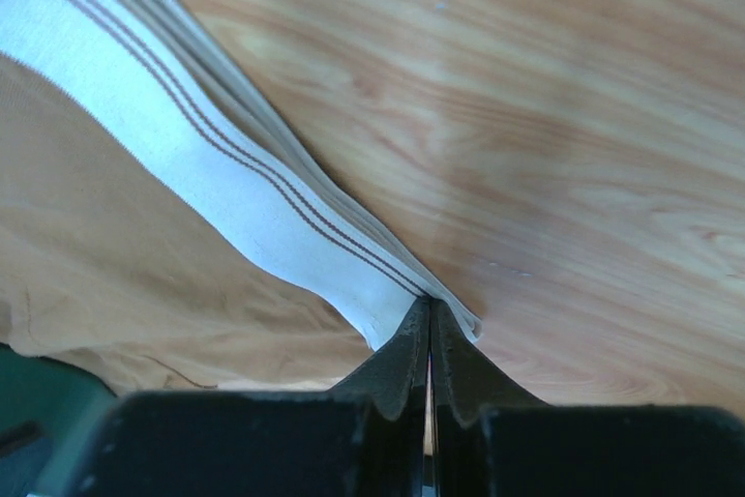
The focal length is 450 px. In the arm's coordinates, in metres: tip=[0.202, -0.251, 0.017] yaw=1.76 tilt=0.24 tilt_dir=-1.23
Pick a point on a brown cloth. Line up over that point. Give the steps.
Brown cloth: at (126, 295)
Going straight down, the gripper lands at: (435, 290)
Gap right in the picture ~ -0.126 m
Gap up in the picture ~ -0.029 m
Picture right, in the arm's axes = (cos(yaw), sin(yaw)) = (cos(1.76), sin(1.76)) = (-0.188, 0.982)
Picture up, in the arm's axes = (-sin(yaw), cos(yaw)) = (-0.982, -0.188)
Move = gap right * picture right + gap up * picture up = -0.126 * (-0.188, 0.982) + (-0.029) * (-0.982, -0.188) = (0.052, -0.118) m
Goal = tip + move = (0.202, -0.251) + (0.052, -0.118) = (0.254, -0.369) m
Length of the move = sqrt(0.052**2 + (-0.118)**2) = 0.129 m
Lined up to begin with (within 0.02 m)? 0.129 >= 0.02, so no
